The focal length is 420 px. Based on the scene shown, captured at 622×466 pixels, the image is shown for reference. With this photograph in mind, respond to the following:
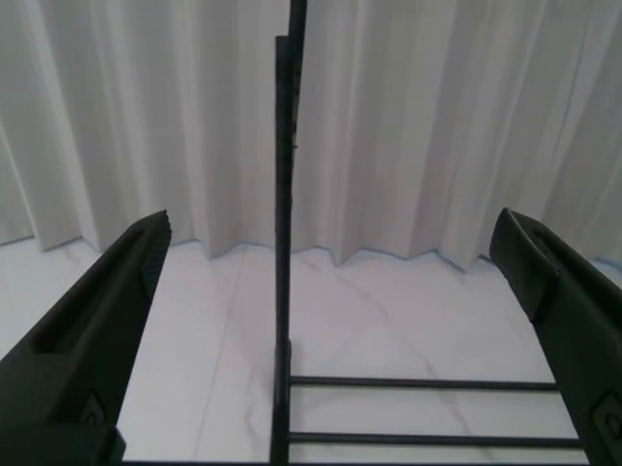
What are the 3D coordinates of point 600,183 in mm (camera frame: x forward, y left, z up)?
(1291, -874, 151)

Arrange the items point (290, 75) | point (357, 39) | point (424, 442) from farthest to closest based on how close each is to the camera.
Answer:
point (357, 39) → point (424, 442) → point (290, 75)

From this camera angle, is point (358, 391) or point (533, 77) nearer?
point (358, 391)

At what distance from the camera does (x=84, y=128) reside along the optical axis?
47.16 inches

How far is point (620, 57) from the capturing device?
3.660 feet

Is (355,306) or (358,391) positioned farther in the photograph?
(355,306)

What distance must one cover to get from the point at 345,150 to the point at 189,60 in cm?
49.1

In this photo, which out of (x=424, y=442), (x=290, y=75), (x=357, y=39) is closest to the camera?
(x=290, y=75)

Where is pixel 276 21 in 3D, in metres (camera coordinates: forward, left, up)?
(1.079, 0.089, 0.544)

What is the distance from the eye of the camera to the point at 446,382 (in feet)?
3.258

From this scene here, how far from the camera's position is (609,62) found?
44.12 inches

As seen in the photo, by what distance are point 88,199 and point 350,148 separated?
821mm

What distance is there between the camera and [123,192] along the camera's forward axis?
1349mm

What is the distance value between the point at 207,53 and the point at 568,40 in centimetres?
92.9

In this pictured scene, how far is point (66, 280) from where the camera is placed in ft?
4.080

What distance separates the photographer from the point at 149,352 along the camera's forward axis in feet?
3.360

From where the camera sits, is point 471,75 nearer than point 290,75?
No

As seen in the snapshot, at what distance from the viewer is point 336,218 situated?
1.340m

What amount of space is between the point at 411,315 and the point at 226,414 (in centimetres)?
58.9

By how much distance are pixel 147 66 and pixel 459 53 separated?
0.838 m

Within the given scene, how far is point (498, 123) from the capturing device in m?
1.186

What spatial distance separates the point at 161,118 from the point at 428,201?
84.8 centimetres

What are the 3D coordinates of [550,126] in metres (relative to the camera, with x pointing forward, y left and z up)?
(1.195, -0.668, 0.299)
